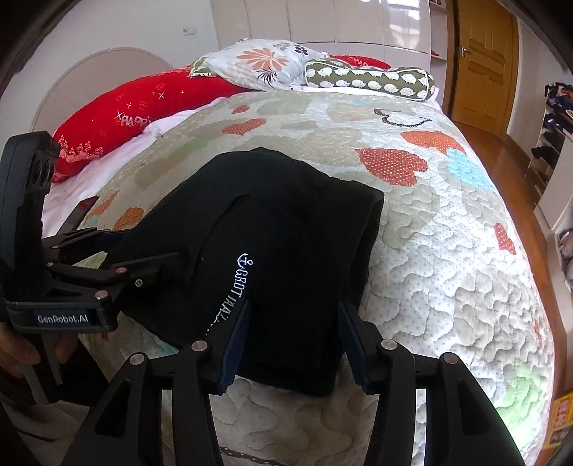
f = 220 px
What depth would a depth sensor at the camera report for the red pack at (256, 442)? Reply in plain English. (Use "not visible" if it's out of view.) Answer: not visible
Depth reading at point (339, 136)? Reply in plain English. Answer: The z-distance from the camera to point (339, 136) is 0.295 m.
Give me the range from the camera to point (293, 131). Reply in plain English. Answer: The distance between the lens and point (293, 131) is 0.334 m.
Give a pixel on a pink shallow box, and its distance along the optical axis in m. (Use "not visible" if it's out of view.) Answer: not visible
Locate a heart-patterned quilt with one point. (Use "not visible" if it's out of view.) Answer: (447, 251)
